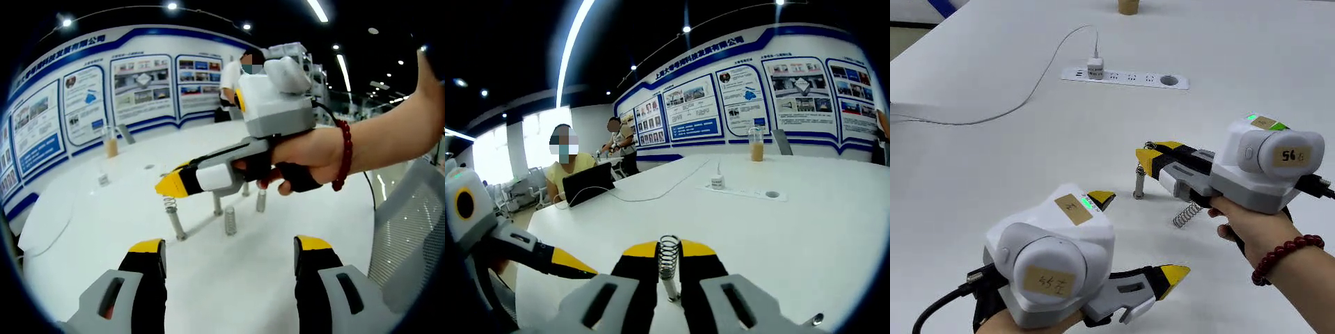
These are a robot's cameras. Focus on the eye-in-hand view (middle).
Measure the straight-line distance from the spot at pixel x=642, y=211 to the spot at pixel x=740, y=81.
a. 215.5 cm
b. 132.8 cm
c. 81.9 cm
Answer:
a. 215.5 cm
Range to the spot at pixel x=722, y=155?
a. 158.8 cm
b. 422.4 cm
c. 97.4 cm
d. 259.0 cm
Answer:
c. 97.4 cm
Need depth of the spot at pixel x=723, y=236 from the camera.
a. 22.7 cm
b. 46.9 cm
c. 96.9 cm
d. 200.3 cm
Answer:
a. 22.7 cm
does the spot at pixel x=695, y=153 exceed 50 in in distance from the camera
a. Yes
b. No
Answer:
a. Yes
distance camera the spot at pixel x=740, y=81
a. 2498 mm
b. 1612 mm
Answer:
b. 1612 mm
